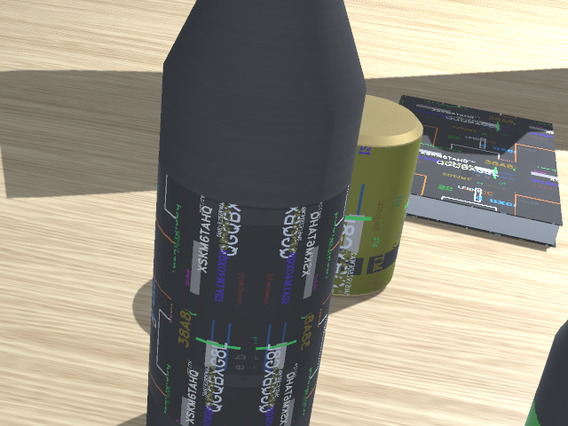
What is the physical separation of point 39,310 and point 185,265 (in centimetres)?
19.1

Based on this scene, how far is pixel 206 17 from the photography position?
28.6cm

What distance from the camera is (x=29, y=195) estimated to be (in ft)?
1.93

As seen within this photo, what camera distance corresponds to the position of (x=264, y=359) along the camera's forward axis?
33.1cm

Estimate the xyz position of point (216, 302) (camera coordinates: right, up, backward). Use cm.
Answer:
(-2.6, -3.4, -31.8)

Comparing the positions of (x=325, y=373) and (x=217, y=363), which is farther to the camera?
(x=325, y=373)

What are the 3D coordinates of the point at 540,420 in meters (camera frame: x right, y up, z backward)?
(0.081, -0.066, -0.265)

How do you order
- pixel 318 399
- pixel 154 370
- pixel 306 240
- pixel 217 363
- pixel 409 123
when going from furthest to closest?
1. pixel 409 123
2. pixel 318 399
3. pixel 154 370
4. pixel 217 363
5. pixel 306 240

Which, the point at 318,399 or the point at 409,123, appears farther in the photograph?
the point at 409,123

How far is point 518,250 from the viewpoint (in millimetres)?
600

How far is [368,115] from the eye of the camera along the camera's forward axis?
495 mm

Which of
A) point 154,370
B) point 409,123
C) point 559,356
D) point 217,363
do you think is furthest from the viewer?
point 409,123

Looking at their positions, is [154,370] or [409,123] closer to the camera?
[154,370]

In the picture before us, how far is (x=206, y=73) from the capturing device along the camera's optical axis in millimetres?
283

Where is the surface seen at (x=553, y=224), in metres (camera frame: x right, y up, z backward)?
(0.193, -0.008, -0.602)

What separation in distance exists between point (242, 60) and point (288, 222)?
61mm

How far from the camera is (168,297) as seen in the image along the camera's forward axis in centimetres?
33.1

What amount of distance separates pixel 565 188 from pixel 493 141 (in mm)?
72

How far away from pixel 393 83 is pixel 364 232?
42.2cm

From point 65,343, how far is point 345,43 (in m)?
0.25

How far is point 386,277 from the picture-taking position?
52.6 cm

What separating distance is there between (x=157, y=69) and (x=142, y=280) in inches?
14.87

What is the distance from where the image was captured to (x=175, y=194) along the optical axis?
0.31m
